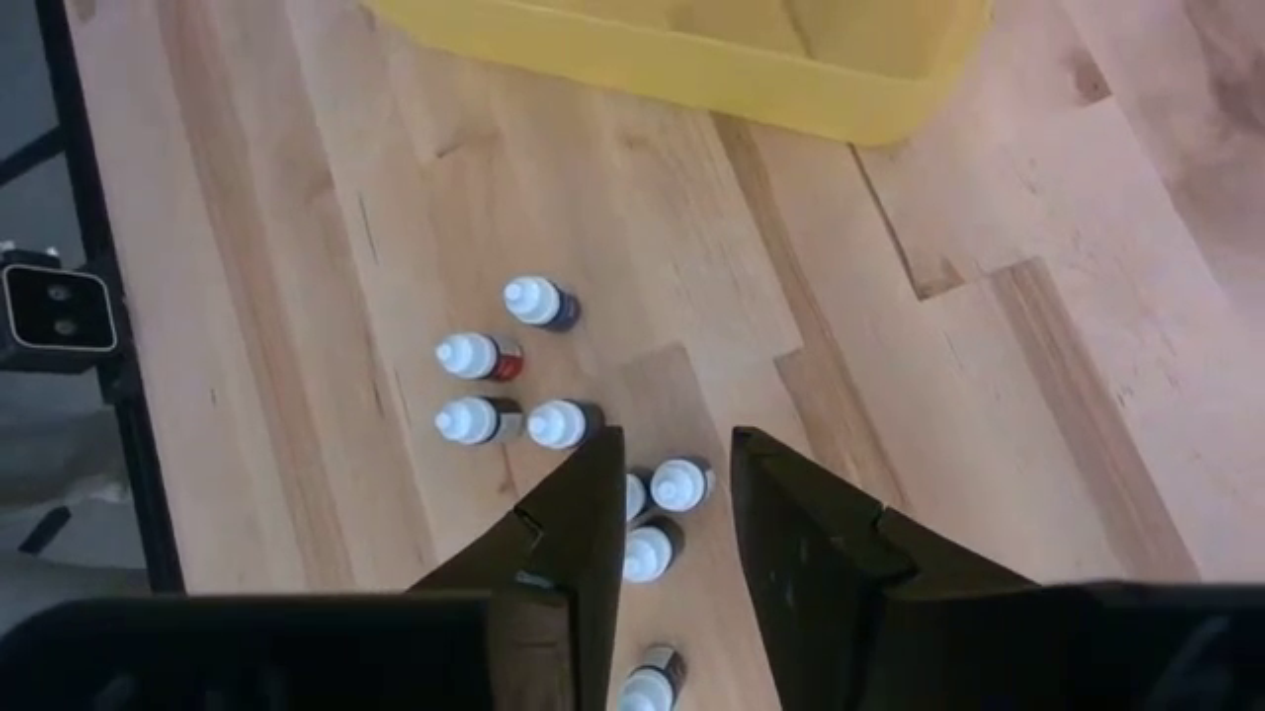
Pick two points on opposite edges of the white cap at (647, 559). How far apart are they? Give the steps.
Actual span ≈ 1.8 cm
Edge pixels: (647, 526), (647, 581)
Span in pixels = 581 − 526 = 55 px
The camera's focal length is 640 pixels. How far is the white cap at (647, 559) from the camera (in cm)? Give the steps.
Depth = focal length × actual span ÷ span in pixels = 640 × 1.8 ÷ 55 = 20.9 cm
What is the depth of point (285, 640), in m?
0.035
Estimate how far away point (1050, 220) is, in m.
0.227
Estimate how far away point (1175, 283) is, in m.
0.215
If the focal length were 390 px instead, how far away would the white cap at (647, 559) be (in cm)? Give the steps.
Depth = focal length × actual span ÷ span in pixels = 390 × 1.8 ÷ 55 = 12.8 cm
